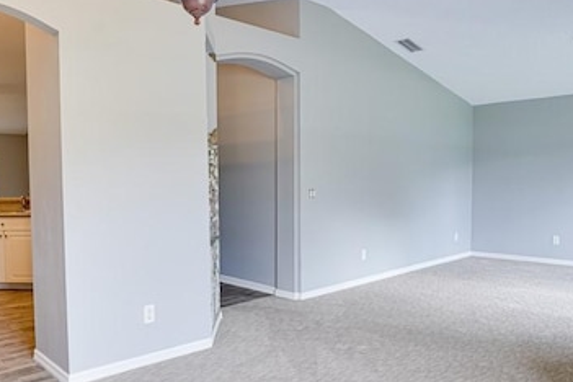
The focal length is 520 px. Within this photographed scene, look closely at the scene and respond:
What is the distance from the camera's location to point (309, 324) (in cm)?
454

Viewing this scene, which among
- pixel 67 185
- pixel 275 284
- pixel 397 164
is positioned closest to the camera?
pixel 67 185

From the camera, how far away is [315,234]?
5.58 m

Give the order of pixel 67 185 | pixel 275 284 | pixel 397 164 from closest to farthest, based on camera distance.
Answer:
1. pixel 67 185
2. pixel 275 284
3. pixel 397 164

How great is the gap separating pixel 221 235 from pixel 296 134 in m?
1.72

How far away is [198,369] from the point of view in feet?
11.2

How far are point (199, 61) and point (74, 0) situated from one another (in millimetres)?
957

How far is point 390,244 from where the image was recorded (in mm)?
6717

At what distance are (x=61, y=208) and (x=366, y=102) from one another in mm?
4104

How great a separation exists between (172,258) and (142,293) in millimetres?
325

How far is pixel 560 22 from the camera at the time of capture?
5276 mm

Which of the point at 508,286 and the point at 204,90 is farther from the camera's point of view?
the point at 508,286

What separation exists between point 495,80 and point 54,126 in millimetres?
6073

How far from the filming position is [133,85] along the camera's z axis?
3.37 meters

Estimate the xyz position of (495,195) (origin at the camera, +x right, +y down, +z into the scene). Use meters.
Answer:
(3.18, 0.08, 8.35)

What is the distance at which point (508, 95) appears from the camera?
7942 millimetres

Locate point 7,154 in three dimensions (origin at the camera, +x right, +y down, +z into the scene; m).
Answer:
(-5.74, -0.75, 10.23)

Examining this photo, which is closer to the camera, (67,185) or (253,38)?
(67,185)

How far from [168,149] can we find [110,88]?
22.6 inches

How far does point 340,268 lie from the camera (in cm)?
593

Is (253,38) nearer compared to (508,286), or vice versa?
(253,38)

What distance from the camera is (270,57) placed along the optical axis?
4949 millimetres

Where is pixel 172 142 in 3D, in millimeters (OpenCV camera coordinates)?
(-808, -334, 3600)
